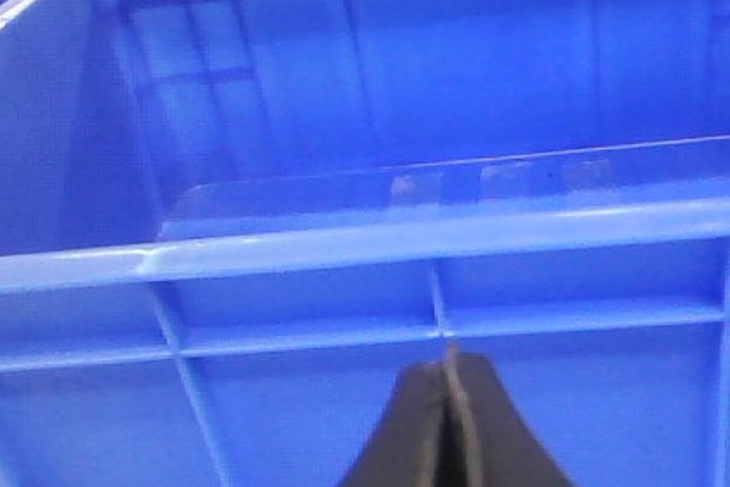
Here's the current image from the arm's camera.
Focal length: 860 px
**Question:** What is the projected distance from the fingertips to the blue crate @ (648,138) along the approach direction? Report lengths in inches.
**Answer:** 15.4 inches

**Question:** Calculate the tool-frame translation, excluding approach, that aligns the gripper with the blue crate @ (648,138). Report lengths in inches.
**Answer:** right 5.1 inches and down 3.1 inches

